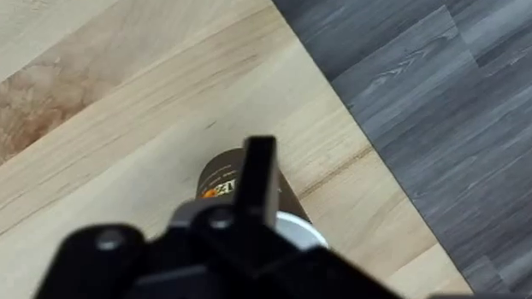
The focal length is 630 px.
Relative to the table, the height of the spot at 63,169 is zero centimetres.
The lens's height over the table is forty centimetres.
